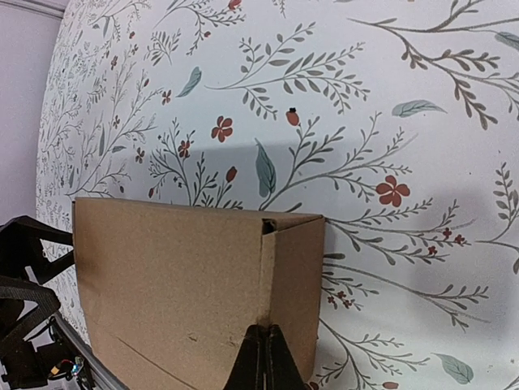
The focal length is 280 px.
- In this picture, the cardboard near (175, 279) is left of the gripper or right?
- left
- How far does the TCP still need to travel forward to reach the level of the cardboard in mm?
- 26 mm
